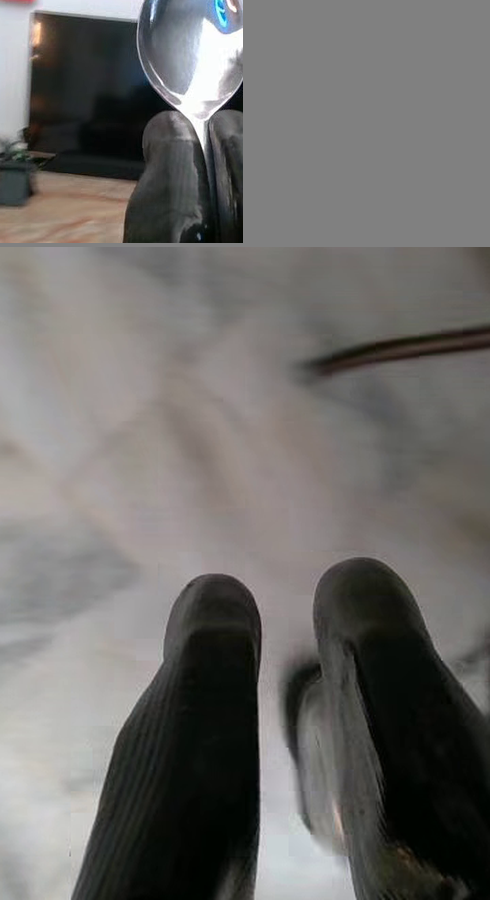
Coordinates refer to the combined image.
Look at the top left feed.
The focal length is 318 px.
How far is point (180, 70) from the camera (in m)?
0.108
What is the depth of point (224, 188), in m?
0.067
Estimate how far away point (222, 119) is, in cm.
8.7
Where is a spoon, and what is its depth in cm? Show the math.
Position in the image: (194, 42)
Edges: (148, 78), (241, 83)
Size in pixels = √((241 − 148)² + (83 − 78)²) = 93 px
Actual size ≈ 3.1 cm
Distance from the camera = focal length × actual size / size in pixels = 318 × 3.1 / 93 = 10.6 cm
